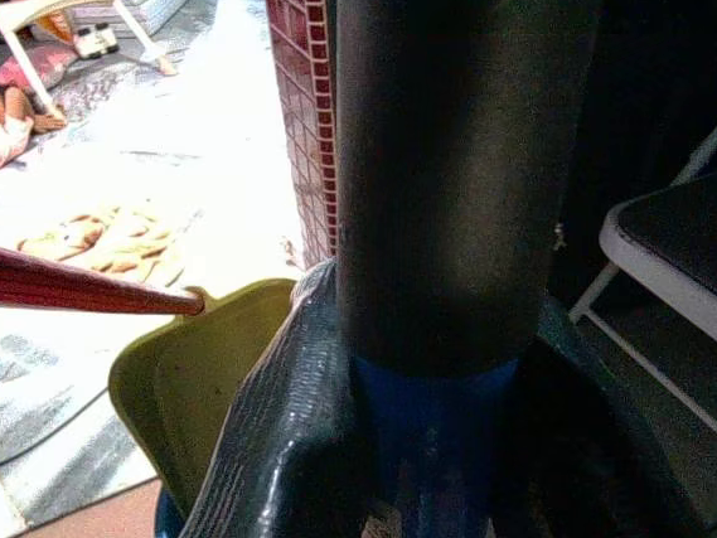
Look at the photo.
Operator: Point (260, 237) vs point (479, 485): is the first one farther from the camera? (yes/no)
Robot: yes
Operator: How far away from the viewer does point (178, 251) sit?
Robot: approximately 1246 millimeters
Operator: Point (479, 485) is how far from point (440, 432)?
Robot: approximately 12 millimeters
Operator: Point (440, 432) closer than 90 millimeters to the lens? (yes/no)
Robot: yes
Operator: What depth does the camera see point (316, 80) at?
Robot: approximately 558 millimeters
